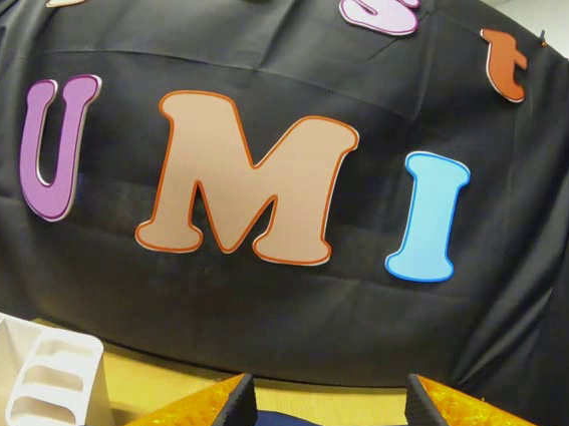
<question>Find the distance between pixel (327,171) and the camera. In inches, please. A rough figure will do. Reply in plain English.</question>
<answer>Depth: 23 in.</answer>
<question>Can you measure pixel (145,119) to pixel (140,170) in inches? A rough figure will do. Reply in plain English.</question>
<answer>Around 4 in, point to point.</answer>
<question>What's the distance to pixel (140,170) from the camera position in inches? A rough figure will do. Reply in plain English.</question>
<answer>Approximately 21 in.</answer>
